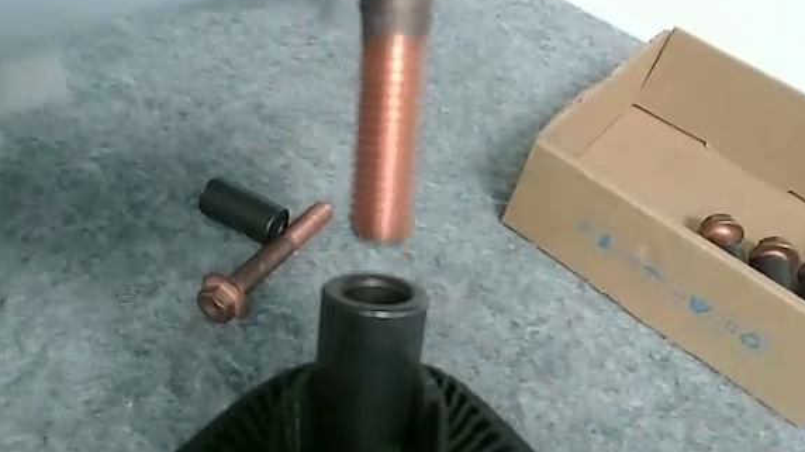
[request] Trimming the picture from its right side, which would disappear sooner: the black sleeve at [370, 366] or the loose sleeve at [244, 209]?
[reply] the black sleeve
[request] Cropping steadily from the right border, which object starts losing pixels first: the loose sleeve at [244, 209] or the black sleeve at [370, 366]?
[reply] the black sleeve
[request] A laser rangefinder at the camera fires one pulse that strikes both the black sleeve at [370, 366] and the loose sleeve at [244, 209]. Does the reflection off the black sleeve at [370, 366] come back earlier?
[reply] yes
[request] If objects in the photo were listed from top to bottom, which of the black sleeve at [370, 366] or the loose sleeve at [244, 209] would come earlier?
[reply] the loose sleeve
